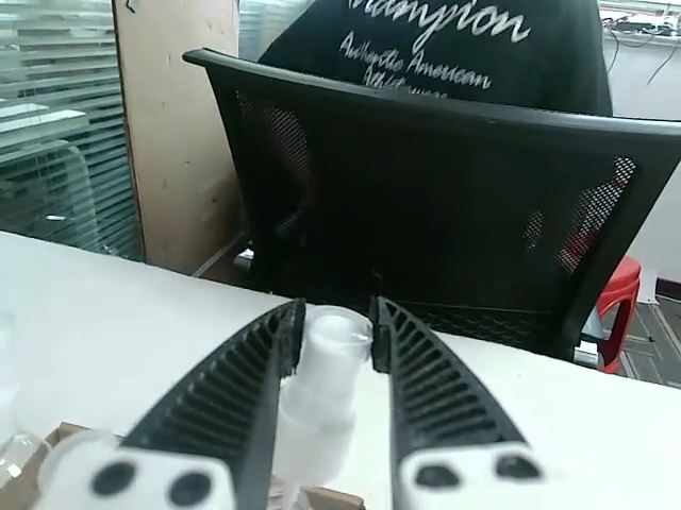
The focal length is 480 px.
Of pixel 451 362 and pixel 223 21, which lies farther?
pixel 223 21

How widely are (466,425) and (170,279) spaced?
0.47 meters

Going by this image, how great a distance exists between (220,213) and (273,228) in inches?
39.35

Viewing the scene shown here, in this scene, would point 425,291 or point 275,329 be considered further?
point 425,291

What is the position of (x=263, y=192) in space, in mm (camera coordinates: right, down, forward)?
(-108, -80, 609)

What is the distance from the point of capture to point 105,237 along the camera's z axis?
3.984 ft

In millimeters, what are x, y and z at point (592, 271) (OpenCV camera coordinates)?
(261, 17, 516)

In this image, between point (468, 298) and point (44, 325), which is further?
point (468, 298)

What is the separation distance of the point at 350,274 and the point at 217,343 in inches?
9.69

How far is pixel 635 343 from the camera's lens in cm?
185.4

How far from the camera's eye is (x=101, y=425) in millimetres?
326

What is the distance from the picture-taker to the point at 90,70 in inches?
40.92

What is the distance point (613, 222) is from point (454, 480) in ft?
1.54

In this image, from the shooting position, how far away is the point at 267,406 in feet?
0.33

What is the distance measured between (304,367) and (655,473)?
346mm

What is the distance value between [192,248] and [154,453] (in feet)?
4.83

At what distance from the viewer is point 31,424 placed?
31.8cm

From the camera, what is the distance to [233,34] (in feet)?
4.53

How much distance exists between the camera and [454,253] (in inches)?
21.68

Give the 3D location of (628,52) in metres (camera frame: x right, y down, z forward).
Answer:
(1.005, -0.730, 1.726)

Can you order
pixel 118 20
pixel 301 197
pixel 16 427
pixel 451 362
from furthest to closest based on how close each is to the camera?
pixel 118 20, pixel 301 197, pixel 16 427, pixel 451 362

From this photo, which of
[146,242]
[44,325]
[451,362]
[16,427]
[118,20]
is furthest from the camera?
[146,242]

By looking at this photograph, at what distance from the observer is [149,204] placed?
48.77 inches
